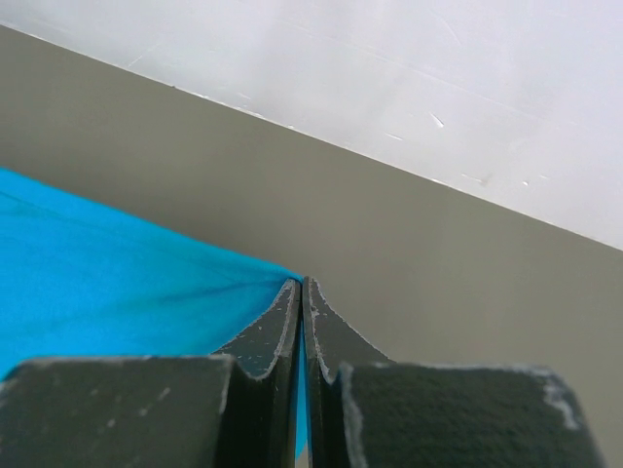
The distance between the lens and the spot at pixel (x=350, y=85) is 280 millimetres.
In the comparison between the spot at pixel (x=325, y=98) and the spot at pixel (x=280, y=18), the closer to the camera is the spot at pixel (x=280, y=18).
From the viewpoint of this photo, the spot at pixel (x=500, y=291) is 317 millimetres away.
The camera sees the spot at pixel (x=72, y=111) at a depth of 317 millimetres.
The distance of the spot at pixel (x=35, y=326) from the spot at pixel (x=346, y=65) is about 271 millimetres.
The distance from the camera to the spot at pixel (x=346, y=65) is 266 millimetres.
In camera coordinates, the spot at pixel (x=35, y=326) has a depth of 244 millimetres.
